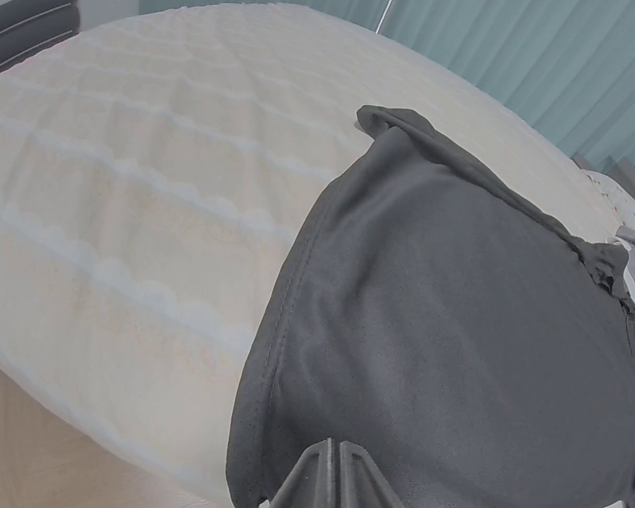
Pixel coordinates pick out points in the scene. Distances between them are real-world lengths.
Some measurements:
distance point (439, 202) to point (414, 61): 0.816 m
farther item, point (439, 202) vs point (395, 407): Point (439, 202)
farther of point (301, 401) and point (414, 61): Point (414, 61)
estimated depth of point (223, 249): 0.159 m
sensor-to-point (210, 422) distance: 0.104 m
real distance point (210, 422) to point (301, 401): 0.044 m
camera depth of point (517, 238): 0.279 m
